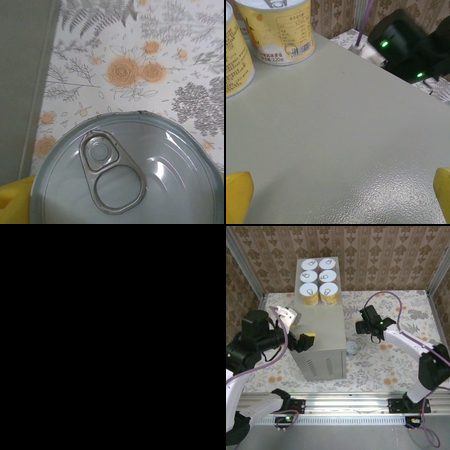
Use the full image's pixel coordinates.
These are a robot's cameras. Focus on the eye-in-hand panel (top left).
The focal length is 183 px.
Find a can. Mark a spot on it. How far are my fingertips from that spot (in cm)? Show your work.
Where the fingertips would meet: pixel (128, 181), depth ≈ 9.3 cm
Can: pixel (127, 170), depth ≈ 7.0 cm
Forward = object depth - fingertip depth = 7.0 - 9.3 = -2.3 cm
Right of the fingertips ≈ -0.1 cm
Down from the fingertips ≈ -1.3 cm
Total distance = sqrt(forward^2 + right^2 + down^2) = sqrt((-2.3)^2 + (-0.1)^2 + (-1.3)^2) = 2.6 cm
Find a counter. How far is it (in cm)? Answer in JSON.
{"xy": [8, 84], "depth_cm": 17.5}
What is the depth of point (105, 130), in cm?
7.5
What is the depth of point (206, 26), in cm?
26.9
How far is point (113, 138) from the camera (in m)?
0.073
